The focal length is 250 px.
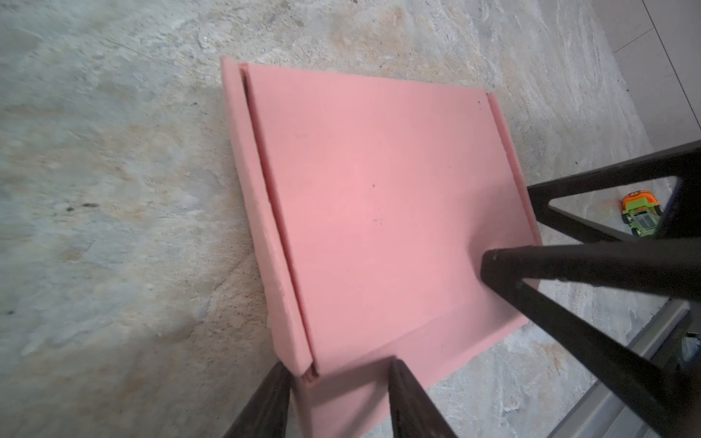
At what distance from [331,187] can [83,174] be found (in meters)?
0.098

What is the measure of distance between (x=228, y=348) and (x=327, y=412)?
4.9 centimetres

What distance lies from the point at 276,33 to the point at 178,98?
74 mm

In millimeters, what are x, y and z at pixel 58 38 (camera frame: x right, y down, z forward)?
(-117, -77, 103)

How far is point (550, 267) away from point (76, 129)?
0.623 ft

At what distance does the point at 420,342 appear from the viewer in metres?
0.098

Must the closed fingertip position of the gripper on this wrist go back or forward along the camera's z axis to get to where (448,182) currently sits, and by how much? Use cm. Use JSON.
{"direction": "forward", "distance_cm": 2.8}

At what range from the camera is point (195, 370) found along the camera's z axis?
9.7 centimetres

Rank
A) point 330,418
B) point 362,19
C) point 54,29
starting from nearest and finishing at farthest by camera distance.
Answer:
point 330,418 < point 54,29 < point 362,19

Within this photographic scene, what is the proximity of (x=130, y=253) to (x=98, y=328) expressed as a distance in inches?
1.05

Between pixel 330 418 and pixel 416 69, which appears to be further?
pixel 416 69

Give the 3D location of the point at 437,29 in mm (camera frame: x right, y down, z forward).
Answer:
(91, -176, 225)

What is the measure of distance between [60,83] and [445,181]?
17.1 centimetres

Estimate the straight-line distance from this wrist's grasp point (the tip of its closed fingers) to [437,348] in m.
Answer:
0.043

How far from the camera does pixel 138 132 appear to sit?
107 mm

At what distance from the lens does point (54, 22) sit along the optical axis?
10.4 cm

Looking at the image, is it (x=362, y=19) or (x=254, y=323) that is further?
(x=362, y=19)

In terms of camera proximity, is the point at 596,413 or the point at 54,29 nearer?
the point at 54,29

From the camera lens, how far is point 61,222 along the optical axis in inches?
3.57

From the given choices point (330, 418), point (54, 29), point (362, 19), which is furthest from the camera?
point (362, 19)

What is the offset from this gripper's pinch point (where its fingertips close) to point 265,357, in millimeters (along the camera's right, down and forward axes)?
(-31, 0, 15)

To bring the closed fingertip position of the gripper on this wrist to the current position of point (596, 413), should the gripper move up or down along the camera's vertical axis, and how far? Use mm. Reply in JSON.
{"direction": "down", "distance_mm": 86}

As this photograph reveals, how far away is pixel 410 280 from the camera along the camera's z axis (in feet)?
0.326

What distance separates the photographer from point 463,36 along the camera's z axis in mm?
243

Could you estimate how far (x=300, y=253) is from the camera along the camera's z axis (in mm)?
81

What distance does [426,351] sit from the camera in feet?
0.327

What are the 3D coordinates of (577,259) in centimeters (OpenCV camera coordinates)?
(8.0, 0.8, 8.2)
